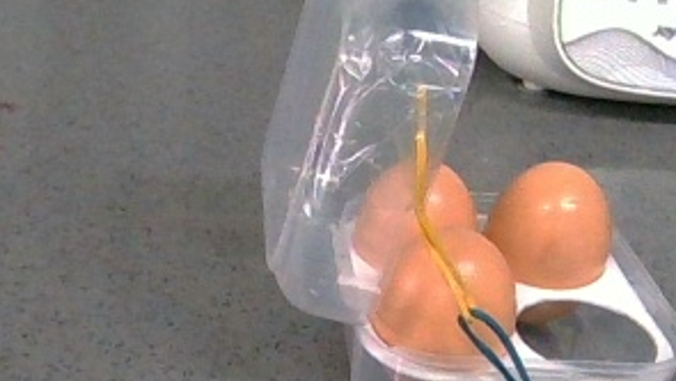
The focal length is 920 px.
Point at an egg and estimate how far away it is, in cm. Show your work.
Pixel: (551, 216)
Endpoints: (521, 176), (591, 281)
Apparent size = sqrt((591 - 521)^2 + (281 - 176)^2) = 126 px
Physical size ≈ 4.1 cm
Distance = focal length * physical size / apparent size = 920 * 4.1 / 126 = 29.9 cm
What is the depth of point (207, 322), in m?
0.330
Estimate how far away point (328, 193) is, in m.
0.235
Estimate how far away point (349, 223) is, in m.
0.243
